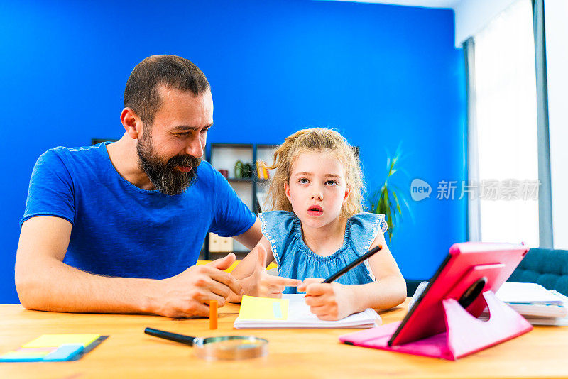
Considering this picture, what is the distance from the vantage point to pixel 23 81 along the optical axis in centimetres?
444

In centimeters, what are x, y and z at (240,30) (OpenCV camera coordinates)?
(-47, -171, 480)

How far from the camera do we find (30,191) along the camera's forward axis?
1.35m

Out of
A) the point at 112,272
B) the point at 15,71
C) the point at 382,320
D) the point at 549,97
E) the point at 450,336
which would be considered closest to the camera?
the point at 450,336

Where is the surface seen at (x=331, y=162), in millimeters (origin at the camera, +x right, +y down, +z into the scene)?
(157, -91, 1481)

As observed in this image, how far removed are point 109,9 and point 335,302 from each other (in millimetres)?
4644

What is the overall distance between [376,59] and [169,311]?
15.0 ft

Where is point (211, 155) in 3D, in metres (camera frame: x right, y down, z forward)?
(-0.73, -0.34, 4.48)

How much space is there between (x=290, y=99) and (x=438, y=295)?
434 centimetres

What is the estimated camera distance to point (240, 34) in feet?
15.7

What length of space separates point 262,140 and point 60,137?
202 cm

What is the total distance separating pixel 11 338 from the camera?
801mm

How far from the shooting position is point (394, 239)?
487 cm

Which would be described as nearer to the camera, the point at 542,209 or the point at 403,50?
the point at 542,209

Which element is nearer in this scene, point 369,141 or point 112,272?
point 112,272

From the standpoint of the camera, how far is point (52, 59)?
4.48 metres

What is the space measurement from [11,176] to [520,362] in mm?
4785

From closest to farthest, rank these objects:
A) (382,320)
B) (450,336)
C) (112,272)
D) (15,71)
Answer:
1. (450,336)
2. (382,320)
3. (112,272)
4. (15,71)

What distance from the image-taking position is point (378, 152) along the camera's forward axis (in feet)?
16.1

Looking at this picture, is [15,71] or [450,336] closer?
[450,336]

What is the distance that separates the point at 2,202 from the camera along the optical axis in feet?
14.1

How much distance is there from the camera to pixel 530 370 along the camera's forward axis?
60 centimetres

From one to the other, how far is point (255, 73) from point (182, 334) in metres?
4.31
